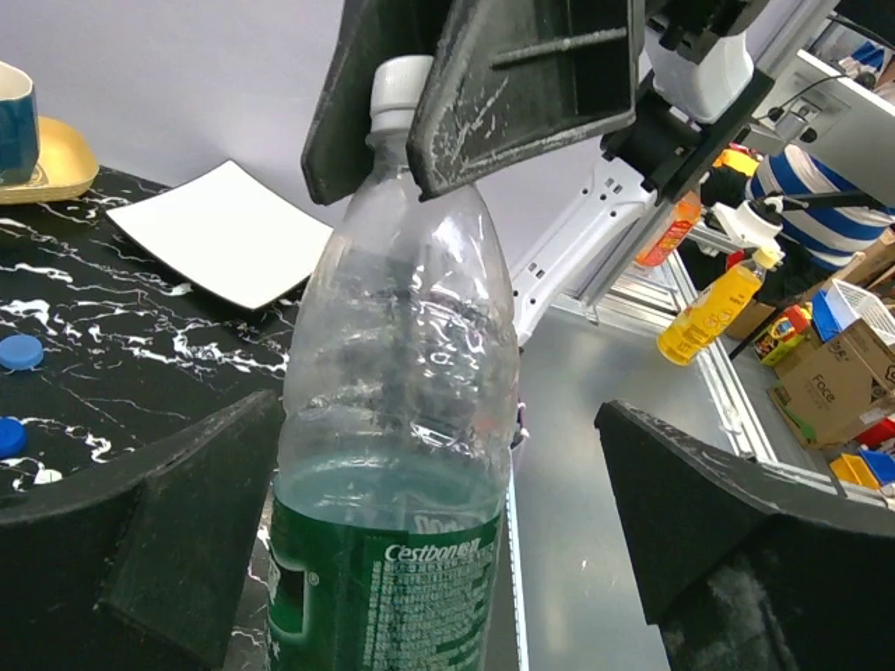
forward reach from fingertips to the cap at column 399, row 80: 0.057 meters
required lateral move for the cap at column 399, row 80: Left
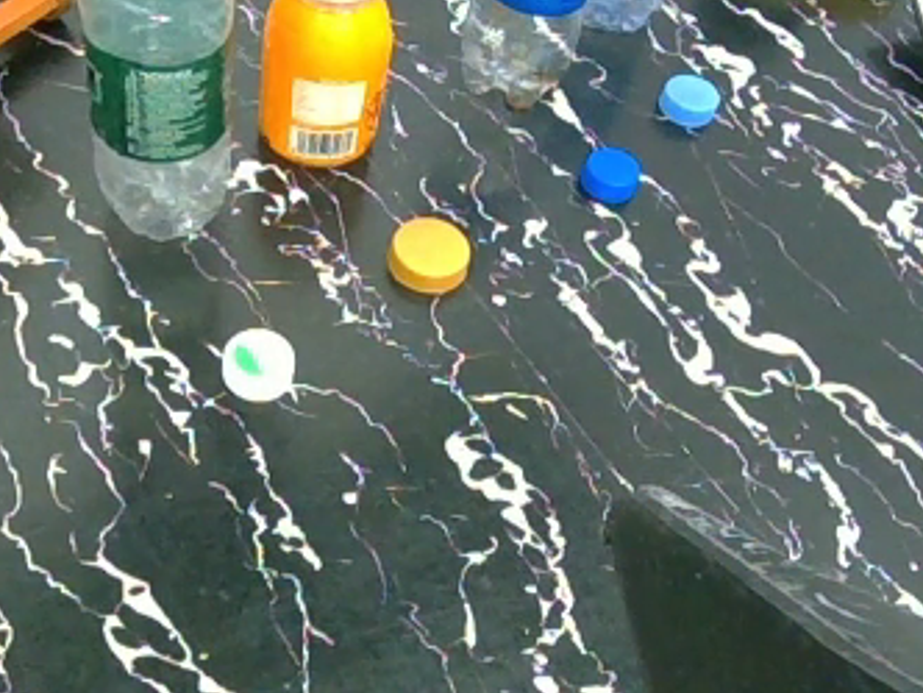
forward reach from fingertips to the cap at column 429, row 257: 0.301 meters
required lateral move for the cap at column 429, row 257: Right
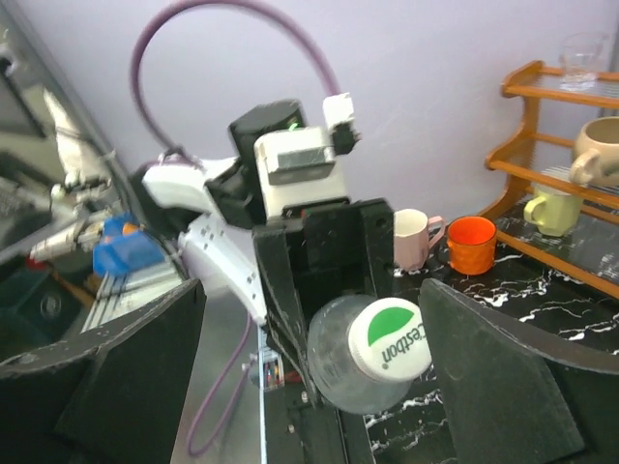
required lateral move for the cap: Right
